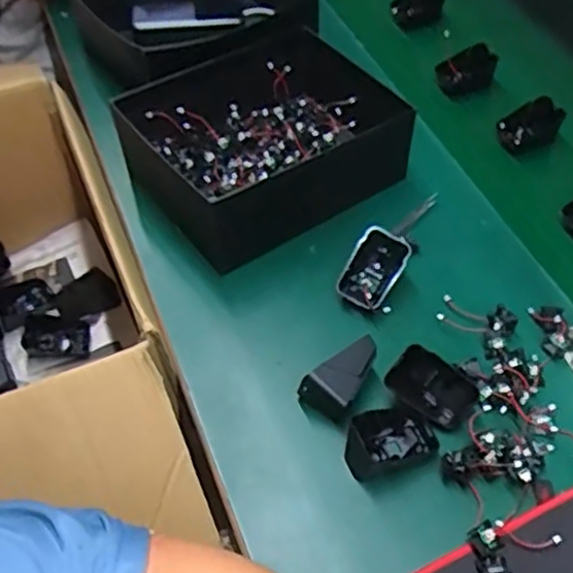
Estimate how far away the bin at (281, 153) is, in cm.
72.1
